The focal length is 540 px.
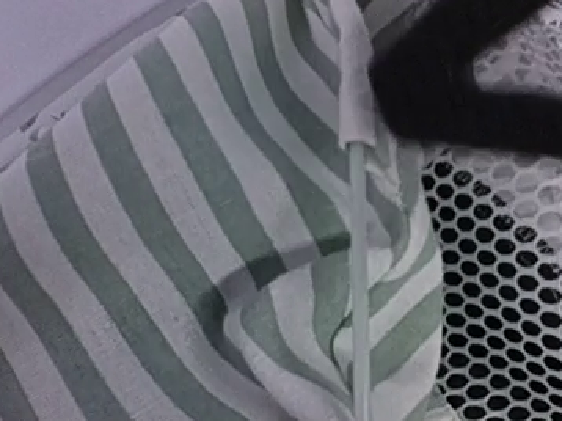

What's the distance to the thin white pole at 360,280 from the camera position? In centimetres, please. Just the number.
10.8
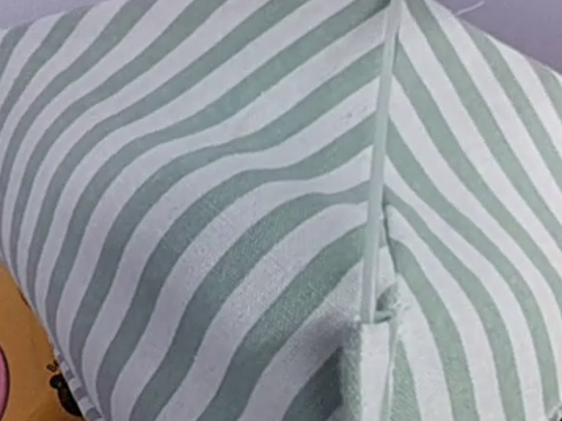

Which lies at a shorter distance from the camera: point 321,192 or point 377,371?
point 377,371
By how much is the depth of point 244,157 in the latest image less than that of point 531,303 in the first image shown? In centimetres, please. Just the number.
2.4
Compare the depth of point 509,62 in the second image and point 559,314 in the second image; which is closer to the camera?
point 559,314 in the second image
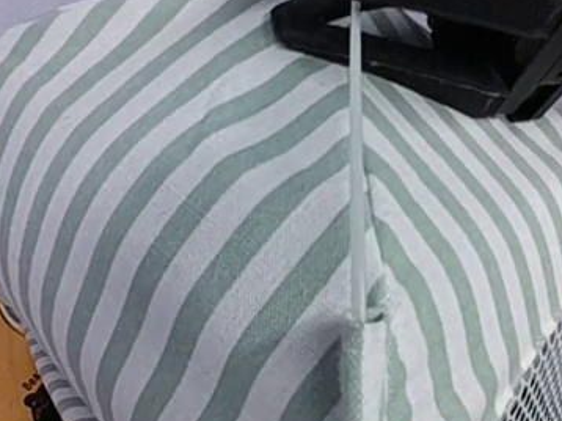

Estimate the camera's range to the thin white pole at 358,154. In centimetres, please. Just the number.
13.1
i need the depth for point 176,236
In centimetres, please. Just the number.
13.2
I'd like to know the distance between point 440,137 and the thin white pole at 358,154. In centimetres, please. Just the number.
3.7
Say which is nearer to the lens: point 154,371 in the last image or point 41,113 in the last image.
point 154,371 in the last image
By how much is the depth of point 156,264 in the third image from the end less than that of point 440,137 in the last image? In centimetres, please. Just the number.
2.6
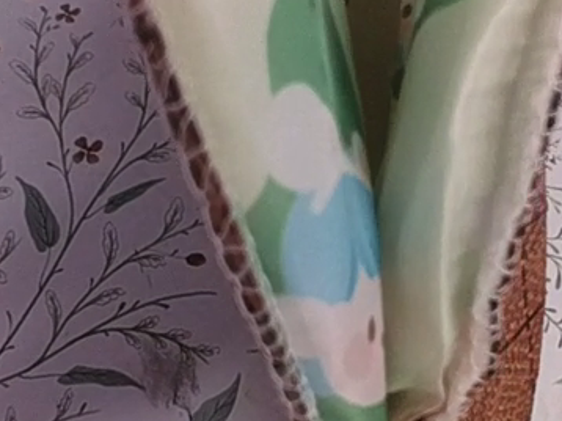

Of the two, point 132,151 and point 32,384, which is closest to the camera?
point 32,384
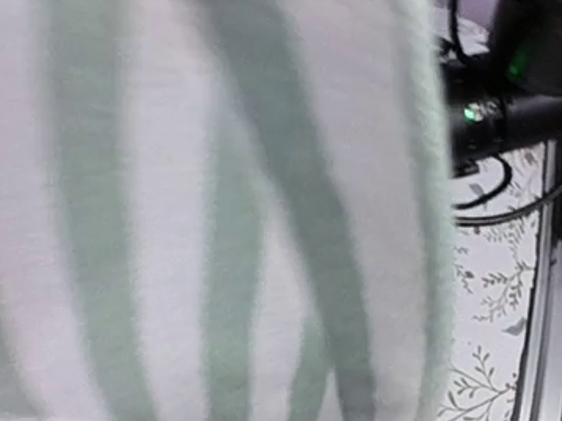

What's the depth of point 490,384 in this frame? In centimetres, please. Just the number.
34.4
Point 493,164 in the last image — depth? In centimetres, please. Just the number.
45.8
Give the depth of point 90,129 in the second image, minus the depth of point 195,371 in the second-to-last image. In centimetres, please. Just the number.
-5.1
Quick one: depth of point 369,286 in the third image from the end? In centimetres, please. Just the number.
11.3
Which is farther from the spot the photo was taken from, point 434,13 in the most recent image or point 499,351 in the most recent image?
point 434,13 in the most recent image
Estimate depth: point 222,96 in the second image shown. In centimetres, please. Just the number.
15.8
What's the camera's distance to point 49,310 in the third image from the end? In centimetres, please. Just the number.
16.1
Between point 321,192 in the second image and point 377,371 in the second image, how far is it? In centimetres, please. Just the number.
5.1
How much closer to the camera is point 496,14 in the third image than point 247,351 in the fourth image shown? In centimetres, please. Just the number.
9.5
